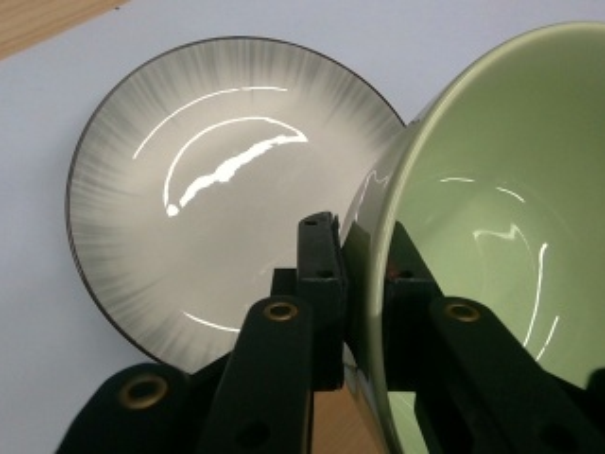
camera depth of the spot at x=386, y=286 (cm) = 8.0
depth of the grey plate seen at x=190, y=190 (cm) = 26.9
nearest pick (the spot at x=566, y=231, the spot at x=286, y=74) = spot at x=566, y=231
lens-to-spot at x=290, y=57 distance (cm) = 29.5
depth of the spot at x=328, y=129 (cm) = 31.0
